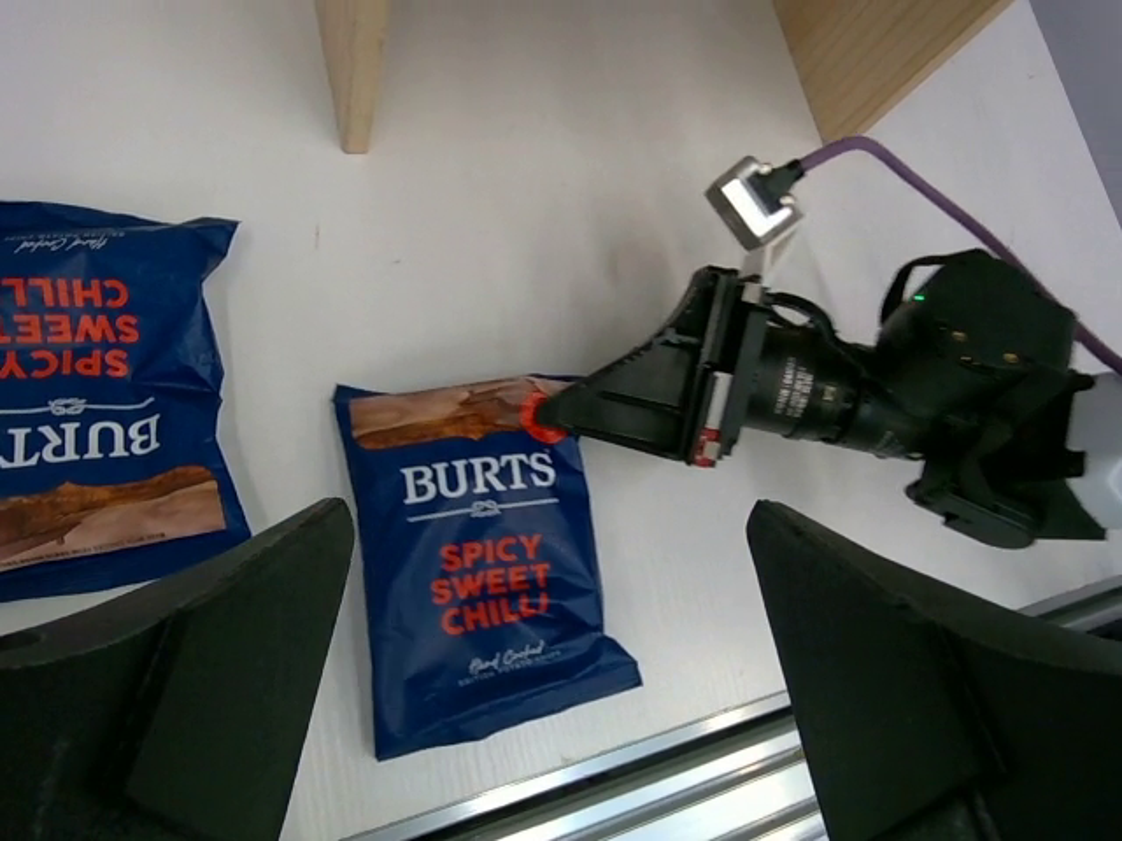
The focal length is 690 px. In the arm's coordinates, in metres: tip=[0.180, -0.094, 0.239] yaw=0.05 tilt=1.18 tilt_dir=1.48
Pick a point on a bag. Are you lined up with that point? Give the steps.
Bag: at (484, 614)
Spot straight below the gripper: (417, 577)
Offset right in the image ≈ 0.033 m
Offset up in the image ≈ -0.018 m
Image right, in the arm's axes = (cos(yaw), sin(yaw)) = (cos(0.05), sin(0.05)) = (0.999, 0.050)
Image up, in the arm's axes = (-sin(yaw), cos(yaw)) = (-0.050, 0.999)
Move = offset right × image right + offset up × image up = 0.033 × (0.999, 0.050) + (-0.018) × (-0.050, 0.999) = (0.034, -0.016) m
New position = tip + move = (0.180, -0.094) + (0.034, -0.016) = (0.214, -0.110) m
Length of the move = √(0.034² + (-0.016)²) = 0.038 m
Lined up (within 0.02 m)? 0.038 ≥ 0.02, so no
